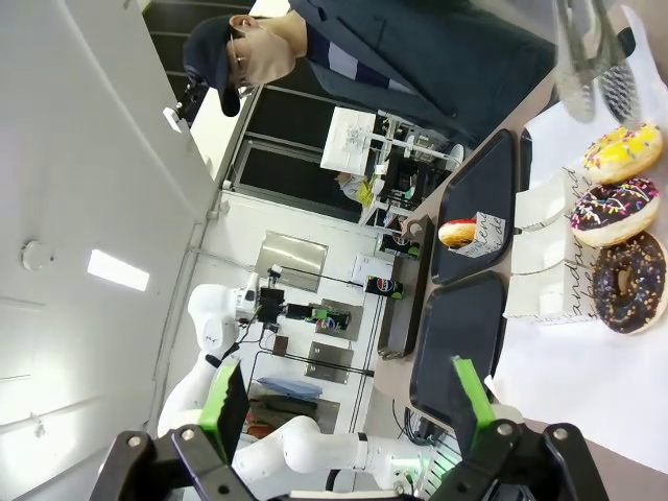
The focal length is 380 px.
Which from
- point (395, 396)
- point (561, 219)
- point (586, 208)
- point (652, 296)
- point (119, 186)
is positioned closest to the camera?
point (652, 296)

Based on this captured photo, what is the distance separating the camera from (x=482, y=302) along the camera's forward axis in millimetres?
604

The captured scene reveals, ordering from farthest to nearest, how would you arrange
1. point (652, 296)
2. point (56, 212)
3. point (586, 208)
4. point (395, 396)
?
point (56, 212)
point (395, 396)
point (586, 208)
point (652, 296)

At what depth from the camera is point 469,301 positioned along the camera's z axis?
0.66 m

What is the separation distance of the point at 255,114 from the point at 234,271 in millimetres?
1743

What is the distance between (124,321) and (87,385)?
0.58 meters

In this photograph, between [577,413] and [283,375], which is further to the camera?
[283,375]

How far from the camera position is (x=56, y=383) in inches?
68.45

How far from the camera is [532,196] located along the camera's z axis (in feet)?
1.39

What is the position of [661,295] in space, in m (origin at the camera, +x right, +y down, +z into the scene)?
(0.273, 0.032, 0.229)

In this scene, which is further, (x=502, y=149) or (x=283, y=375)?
(x=283, y=375)

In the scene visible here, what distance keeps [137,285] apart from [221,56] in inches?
94.51

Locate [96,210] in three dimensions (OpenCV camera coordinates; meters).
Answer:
(-1.394, -0.279, 1.898)

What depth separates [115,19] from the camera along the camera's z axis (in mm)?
1422

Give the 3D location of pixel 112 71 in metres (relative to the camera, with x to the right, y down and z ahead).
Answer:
(-1.183, -0.991, 1.591)

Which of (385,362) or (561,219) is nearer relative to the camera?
(561,219)

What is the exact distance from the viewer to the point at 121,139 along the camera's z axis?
6.372 ft

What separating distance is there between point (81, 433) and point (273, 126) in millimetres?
3467

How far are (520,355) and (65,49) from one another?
1.96 m

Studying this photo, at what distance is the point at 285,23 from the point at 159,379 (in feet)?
11.25

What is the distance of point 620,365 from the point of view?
0.27 m

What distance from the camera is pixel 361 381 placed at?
381.8 cm

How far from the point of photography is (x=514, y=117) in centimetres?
60.7
